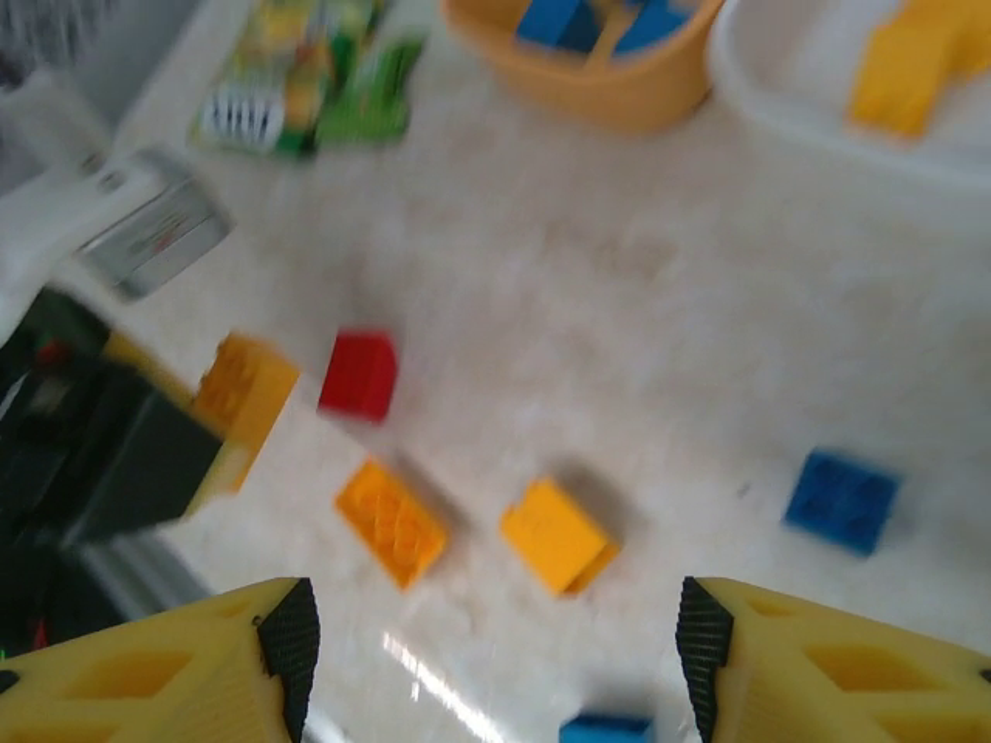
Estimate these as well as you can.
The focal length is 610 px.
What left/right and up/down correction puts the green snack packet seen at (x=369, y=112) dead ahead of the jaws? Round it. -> Left: 8 centimeters, then up: 6 centimeters
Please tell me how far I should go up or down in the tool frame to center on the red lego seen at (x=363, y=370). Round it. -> Down: 7 centimeters
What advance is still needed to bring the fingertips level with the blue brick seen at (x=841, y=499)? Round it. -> 12 centimeters
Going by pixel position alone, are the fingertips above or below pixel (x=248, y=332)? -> Below
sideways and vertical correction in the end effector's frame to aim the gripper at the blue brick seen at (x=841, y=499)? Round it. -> Right: 13 centimeters, then down: 7 centimeters
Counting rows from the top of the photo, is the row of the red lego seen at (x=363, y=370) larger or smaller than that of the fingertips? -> Smaller
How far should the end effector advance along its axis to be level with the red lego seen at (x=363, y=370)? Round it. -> 23 centimeters
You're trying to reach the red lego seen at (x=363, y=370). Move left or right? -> Left
